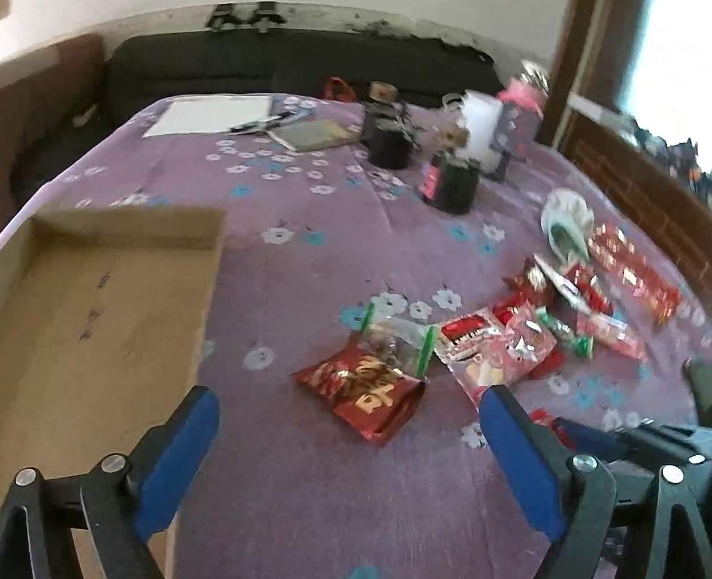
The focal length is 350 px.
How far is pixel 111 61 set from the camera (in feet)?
3.443

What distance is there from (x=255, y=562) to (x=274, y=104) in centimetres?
64.3

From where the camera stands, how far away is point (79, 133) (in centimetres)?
99.3

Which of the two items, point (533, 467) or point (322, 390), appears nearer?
point (533, 467)

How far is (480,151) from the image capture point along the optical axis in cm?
46.0

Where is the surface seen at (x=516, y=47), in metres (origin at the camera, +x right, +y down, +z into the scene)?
(0.847, -1.261, 1.389)

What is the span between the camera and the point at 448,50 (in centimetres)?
133.2

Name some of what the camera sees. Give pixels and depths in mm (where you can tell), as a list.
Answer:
- red-gold packet (365, 396): 186 mm
- large pink packet (486, 356): 217 mm
- shallow cardboard tray (50, 328): 182 mm
- clear zip bag (394, 342)
- dark sofa (297, 64): 1232 mm
- notebook (314, 135): 470 mm

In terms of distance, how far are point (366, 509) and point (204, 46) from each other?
1629 millimetres

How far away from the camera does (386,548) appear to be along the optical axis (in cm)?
14.0

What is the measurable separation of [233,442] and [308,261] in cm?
15.6

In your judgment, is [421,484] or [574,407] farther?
[574,407]

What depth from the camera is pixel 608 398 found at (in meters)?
0.224

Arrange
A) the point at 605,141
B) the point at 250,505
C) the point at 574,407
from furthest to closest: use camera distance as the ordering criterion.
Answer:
the point at 605,141 → the point at 574,407 → the point at 250,505

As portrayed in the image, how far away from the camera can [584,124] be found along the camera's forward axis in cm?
112.2

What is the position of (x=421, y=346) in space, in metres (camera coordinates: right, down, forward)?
(0.044, 0.038, 0.231)

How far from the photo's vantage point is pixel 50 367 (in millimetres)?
161

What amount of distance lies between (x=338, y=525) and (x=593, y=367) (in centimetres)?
24.0
